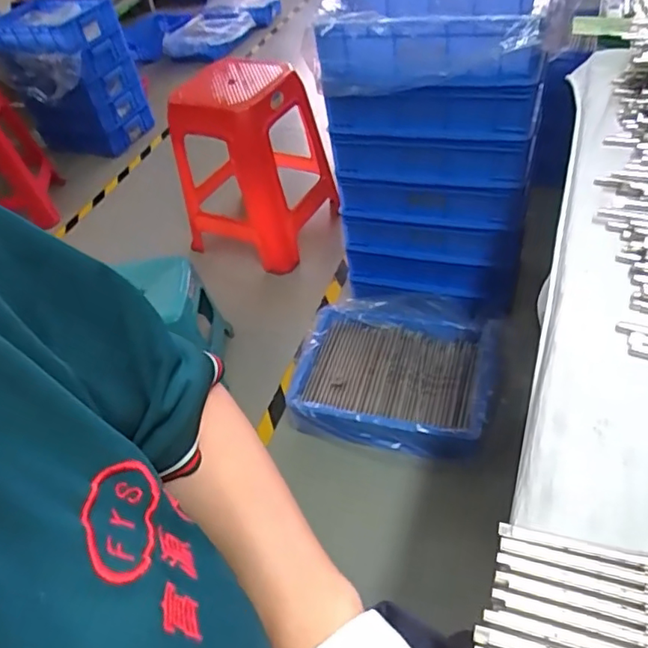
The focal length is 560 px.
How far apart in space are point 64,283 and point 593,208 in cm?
45.7

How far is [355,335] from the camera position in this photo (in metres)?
1.355

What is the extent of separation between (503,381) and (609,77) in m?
0.715

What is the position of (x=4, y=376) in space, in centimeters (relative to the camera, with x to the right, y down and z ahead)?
(-11.0, 1.8, 19.3)

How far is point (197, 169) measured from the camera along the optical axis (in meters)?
1.714

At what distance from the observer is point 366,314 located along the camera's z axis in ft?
4.425

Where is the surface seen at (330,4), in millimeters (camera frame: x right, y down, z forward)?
(13, -641, 1130)

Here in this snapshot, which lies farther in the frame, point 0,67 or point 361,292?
point 0,67

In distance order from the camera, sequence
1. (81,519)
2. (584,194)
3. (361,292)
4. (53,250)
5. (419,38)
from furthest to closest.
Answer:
1. (361,292)
2. (419,38)
3. (584,194)
4. (53,250)
5. (81,519)

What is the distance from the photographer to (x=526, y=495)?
33.9 cm

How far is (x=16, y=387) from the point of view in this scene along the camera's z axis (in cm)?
19.5

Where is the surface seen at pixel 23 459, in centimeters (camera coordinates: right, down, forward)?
(-9.9, 4.4, 18.5)

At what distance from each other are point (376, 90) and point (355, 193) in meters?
0.250

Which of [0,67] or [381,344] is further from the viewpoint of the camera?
[0,67]

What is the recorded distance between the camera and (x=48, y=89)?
214.7cm

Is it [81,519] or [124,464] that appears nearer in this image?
[81,519]

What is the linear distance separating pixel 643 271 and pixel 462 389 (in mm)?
780

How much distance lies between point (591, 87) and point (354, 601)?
0.668m

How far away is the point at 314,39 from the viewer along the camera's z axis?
1.076m

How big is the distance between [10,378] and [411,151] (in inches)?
42.33

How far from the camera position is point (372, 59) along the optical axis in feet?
3.507

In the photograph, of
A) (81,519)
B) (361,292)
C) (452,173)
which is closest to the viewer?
(81,519)

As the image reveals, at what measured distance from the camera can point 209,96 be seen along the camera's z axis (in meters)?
1.573
